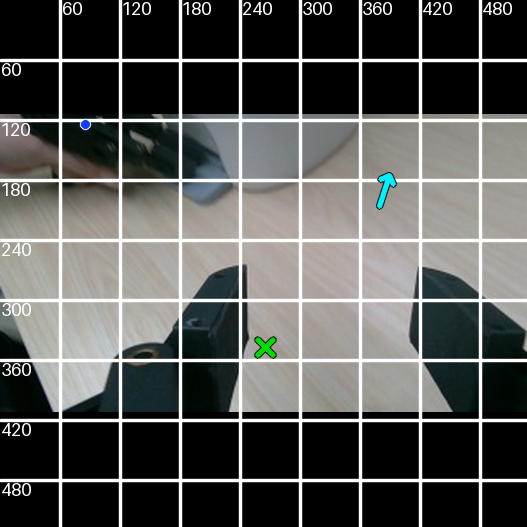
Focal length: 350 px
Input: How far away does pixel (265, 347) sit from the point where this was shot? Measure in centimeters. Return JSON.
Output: {"result_cm": 23.6}
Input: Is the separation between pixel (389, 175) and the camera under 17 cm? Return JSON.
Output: {"result": false}
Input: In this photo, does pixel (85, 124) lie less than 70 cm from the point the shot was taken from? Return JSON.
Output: {"result": true}
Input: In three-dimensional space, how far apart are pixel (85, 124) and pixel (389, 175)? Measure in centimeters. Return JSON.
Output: {"result_cm": 25.6}
